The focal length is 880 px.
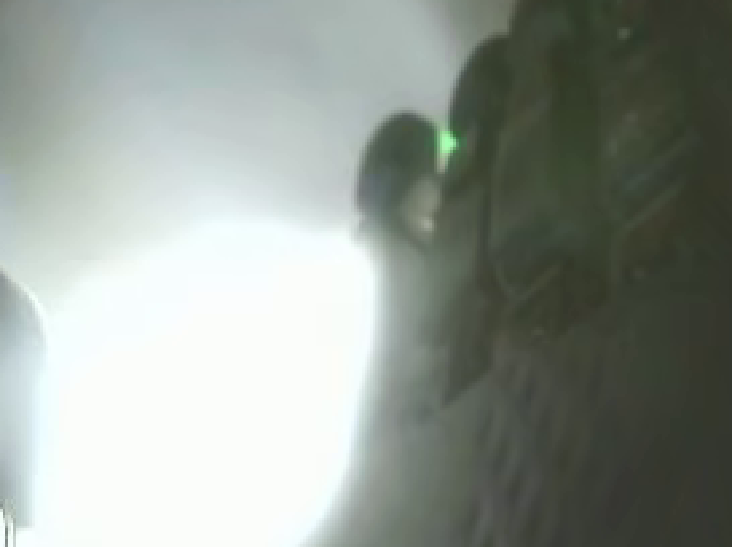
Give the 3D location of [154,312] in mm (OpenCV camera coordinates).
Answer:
(-117, 21, 499)

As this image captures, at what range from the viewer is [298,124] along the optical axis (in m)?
0.427

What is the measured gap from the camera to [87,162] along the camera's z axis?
0.470 meters

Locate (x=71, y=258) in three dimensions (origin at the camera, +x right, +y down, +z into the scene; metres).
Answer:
(-0.163, -0.008, 0.501)

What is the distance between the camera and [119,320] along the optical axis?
510 mm

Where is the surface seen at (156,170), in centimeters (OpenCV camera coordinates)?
(-10.7, -5.3, 45.9)

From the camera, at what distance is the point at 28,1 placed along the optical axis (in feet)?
1.453

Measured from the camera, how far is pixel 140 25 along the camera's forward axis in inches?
16.88

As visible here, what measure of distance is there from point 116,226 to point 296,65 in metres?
0.141

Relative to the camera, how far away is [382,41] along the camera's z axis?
399 millimetres

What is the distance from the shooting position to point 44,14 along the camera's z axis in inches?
17.43

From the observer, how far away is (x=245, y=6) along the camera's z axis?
1.344ft

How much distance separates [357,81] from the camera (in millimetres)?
410
